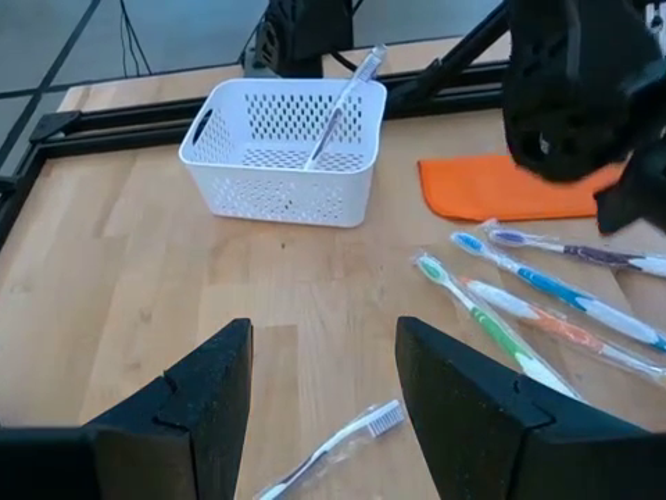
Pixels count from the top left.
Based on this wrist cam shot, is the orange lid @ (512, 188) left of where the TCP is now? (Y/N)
N.
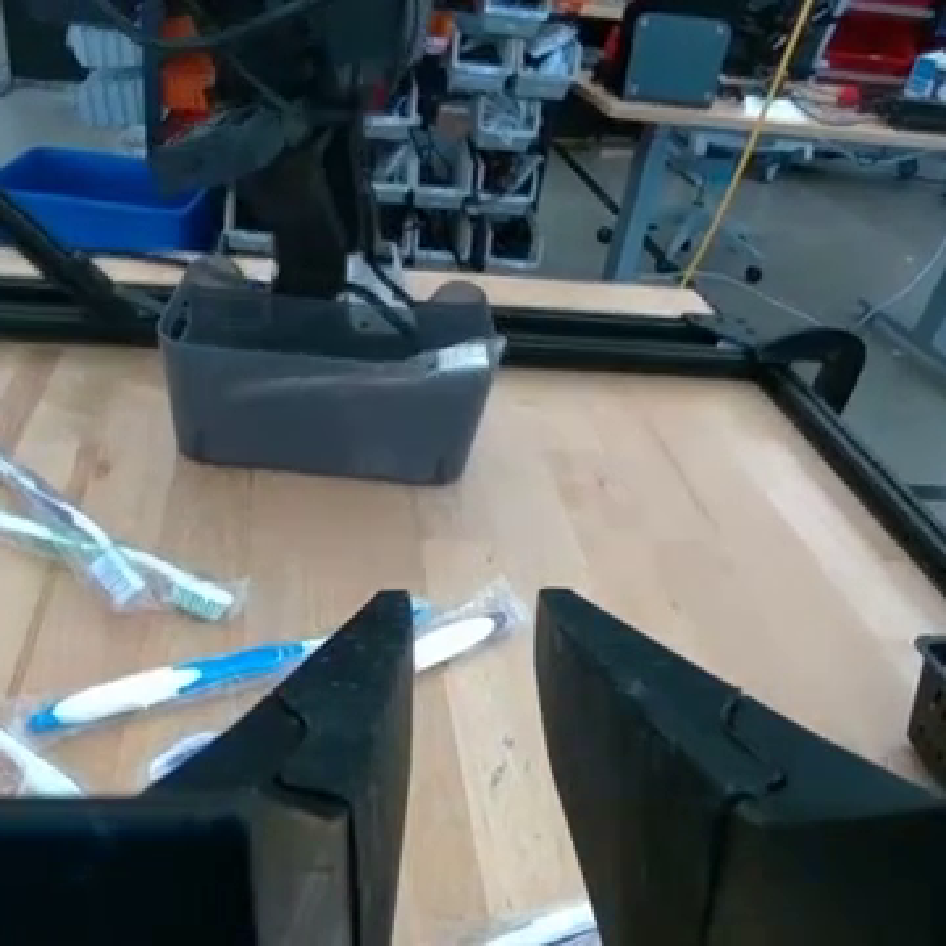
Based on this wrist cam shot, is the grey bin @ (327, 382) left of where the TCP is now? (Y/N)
Y.
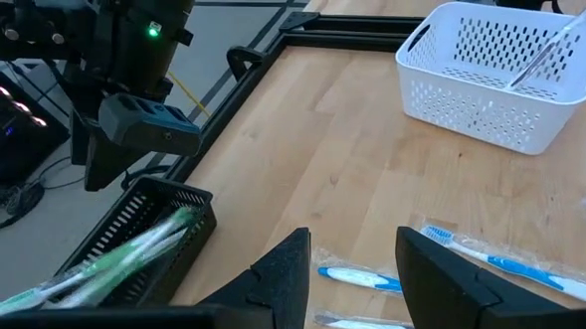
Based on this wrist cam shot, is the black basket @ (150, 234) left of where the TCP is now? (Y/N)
Y.
